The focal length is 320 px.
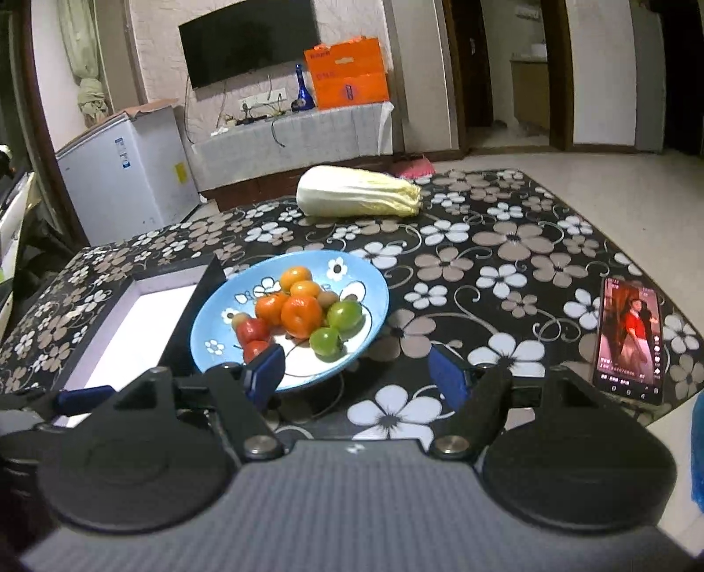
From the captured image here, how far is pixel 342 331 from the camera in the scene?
29.6 centimetres

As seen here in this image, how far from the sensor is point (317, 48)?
1.442 meters

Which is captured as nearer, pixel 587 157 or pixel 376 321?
pixel 376 321

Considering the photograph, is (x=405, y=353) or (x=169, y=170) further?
(x=169, y=170)

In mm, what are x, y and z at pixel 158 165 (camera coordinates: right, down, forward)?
(-1273, -669, 1730)

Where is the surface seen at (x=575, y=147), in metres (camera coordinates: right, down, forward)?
(1.777, -1.002, 2.092)

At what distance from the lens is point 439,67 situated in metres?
1.819

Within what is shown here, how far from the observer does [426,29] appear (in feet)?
5.463

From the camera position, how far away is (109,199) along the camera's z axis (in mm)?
1660

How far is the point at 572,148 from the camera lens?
2.105 metres

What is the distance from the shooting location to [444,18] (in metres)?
1.614

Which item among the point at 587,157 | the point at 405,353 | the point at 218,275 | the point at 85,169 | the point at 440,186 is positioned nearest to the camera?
the point at 405,353

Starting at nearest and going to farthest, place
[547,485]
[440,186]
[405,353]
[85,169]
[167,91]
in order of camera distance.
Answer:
[547,485]
[405,353]
[440,186]
[85,169]
[167,91]

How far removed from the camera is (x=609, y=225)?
48.46 inches

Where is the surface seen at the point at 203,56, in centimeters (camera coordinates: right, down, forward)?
(-105.9, -146.5, 170.4)

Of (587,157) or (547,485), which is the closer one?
(547,485)

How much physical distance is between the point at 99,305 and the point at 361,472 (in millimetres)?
609

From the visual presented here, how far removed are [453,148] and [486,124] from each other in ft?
4.321

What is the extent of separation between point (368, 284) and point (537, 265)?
206 millimetres

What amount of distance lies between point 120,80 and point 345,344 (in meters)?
2.751

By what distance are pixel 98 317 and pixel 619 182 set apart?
254.2 centimetres

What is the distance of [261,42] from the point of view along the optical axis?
169.5 cm

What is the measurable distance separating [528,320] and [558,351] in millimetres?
49
